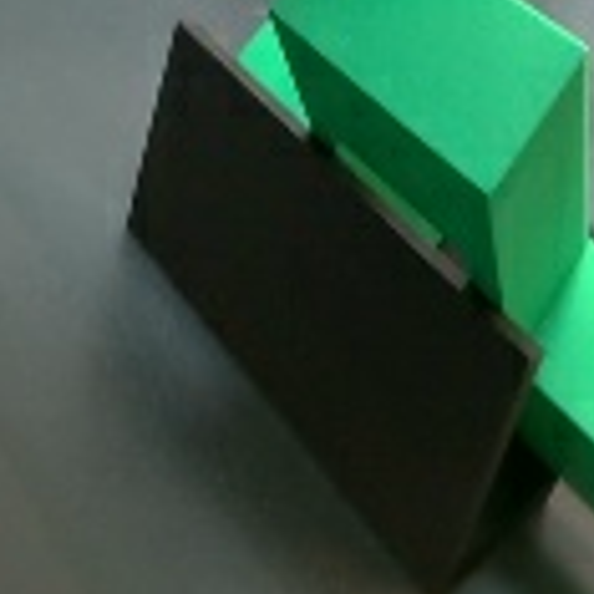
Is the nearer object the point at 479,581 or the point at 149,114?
the point at 479,581

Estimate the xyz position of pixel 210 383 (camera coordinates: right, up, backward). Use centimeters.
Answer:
(-2.0, -1.5, -20.0)

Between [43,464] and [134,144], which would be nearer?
[43,464]

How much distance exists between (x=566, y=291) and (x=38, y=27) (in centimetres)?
22.0

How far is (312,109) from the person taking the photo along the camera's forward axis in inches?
7.23

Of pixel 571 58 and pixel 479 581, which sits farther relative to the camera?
pixel 479 581

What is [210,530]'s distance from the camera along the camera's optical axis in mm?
168

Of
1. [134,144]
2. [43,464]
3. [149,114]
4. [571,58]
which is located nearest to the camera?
[571,58]

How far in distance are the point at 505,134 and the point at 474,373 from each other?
4.2cm

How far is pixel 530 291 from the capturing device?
6.62 inches

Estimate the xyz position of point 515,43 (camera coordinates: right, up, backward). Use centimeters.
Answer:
(4.1, 3.6, -14.3)

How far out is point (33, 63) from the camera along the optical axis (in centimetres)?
28.8

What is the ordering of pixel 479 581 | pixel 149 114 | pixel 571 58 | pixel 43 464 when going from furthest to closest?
pixel 149 114, pixel 479 581, pixel 43 464, pixel 571 58

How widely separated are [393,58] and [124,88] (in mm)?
175

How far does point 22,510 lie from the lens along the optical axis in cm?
15.6

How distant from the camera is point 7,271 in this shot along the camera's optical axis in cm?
20.2

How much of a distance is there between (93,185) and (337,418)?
10.0 cm

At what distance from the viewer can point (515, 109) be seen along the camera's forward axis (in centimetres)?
13.8

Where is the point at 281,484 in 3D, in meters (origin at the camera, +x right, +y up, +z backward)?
(-0.003, -0.031, -0.184)

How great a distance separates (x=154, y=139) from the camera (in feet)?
0.736

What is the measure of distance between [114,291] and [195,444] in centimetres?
4.5

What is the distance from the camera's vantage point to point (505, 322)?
0.161 m

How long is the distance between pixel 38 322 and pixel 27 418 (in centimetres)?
2.6
